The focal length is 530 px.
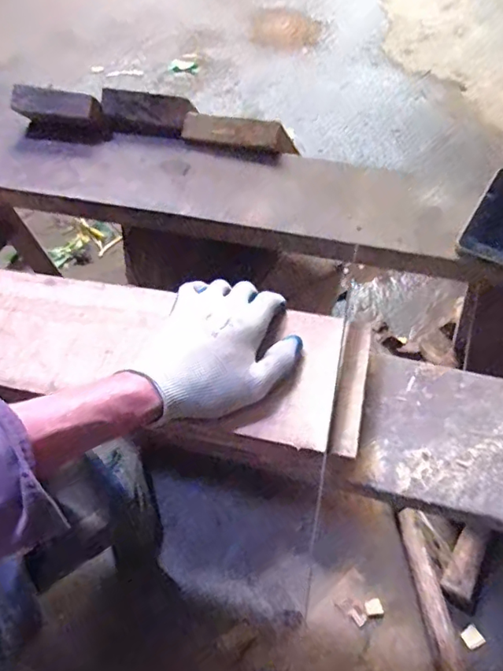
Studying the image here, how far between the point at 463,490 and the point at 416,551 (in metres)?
0.468

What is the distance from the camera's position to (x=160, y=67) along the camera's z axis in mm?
1881

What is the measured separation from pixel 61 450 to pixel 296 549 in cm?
58.7

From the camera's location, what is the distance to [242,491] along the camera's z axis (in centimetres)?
88.7

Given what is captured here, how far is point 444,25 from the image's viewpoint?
2.020 m

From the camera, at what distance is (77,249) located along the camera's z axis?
1.294 metres

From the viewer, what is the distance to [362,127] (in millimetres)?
1621

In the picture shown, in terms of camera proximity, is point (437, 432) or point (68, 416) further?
point (437, 432)

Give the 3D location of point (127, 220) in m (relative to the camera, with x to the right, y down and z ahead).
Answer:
(-0.156, -0.144, 0.659)

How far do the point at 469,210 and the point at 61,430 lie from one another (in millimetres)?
512

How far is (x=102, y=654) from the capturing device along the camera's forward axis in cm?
76.1

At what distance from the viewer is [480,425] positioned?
456 mm

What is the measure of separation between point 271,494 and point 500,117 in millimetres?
1382

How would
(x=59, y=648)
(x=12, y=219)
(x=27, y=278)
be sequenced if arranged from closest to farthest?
(x=27, y=278) < (x=59, y=648) < (x=12, y=219)

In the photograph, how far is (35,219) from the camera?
1.351 m

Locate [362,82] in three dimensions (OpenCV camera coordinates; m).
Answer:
(0.376, -0.856, 1.763)

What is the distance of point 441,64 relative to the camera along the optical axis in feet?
5.958

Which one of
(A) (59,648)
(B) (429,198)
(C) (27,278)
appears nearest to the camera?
(C) (27,278)

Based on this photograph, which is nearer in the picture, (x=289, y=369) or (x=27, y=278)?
(x=289, y=369)

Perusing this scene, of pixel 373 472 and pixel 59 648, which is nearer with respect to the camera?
pixel 373 472

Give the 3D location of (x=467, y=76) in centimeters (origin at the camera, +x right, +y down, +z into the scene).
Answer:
(73.3, -87.9, 176.9)

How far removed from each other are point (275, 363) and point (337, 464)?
99 mm

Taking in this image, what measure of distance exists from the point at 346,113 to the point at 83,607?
4.955 ft
